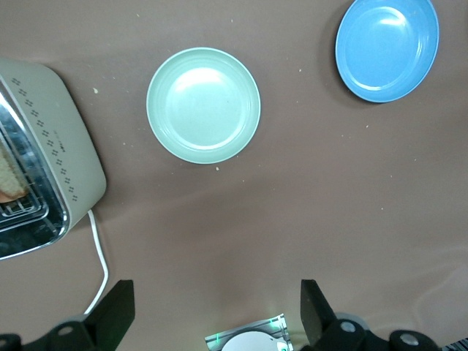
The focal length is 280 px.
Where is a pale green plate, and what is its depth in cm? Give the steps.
Location: (203, 96)
Edges: (203, 47), (203, 163)
Apparent size = 163 - 47 = 116 px
Real size ≈ 20.0 cm
Depth = focal length * real size / apparent size = 280 * 20.0 / 116 = 48.3 cm
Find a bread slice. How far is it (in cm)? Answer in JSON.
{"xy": [13, 186], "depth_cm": 32.8}
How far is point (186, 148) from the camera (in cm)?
52.7
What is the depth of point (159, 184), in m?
0.551
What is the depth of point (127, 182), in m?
0.542
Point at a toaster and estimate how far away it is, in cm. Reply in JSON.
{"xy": [46, 142], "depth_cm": 35.9}
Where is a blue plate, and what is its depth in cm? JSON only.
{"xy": [387, 38], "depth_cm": 51.4}
